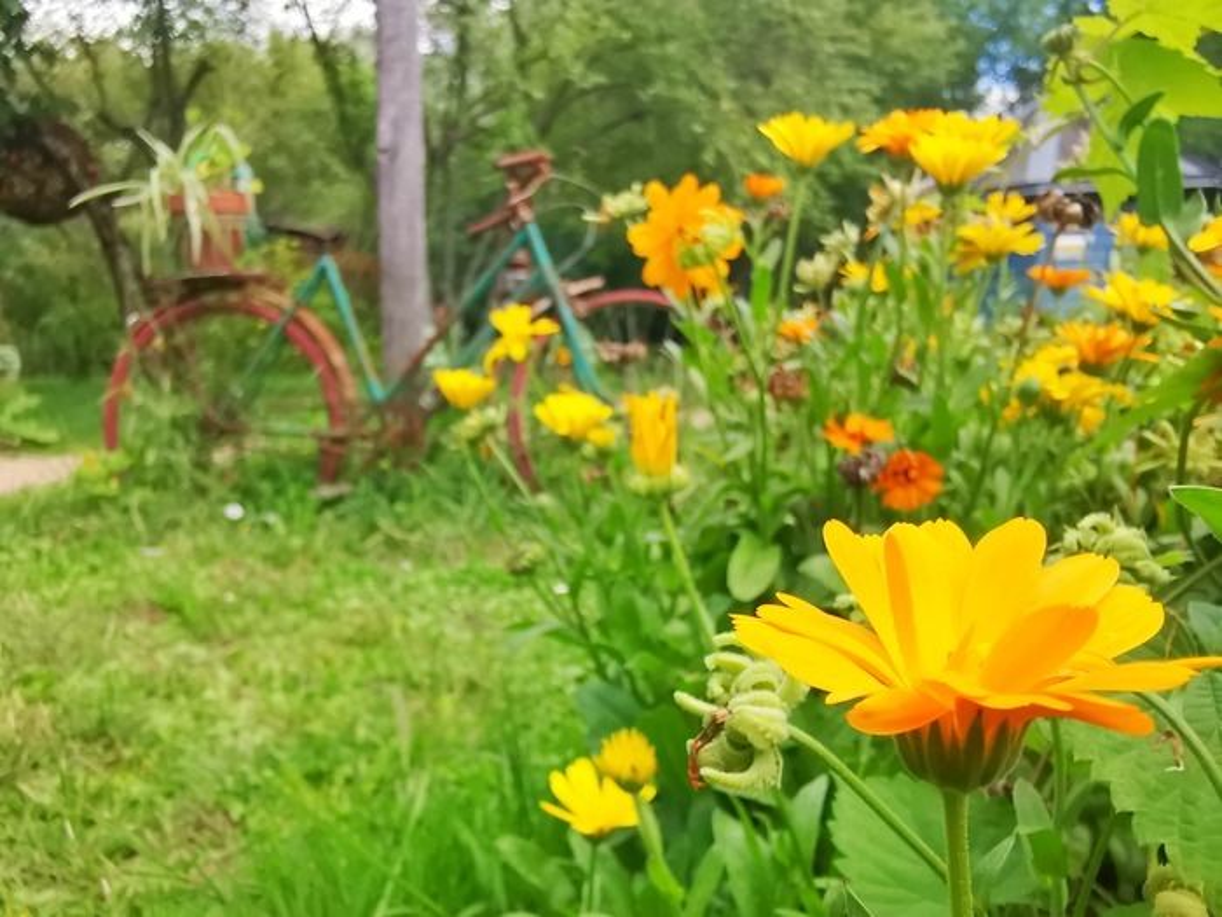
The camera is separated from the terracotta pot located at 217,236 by 471 cm.
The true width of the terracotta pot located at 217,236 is 21 cm.
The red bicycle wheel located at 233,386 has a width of 63 cm.
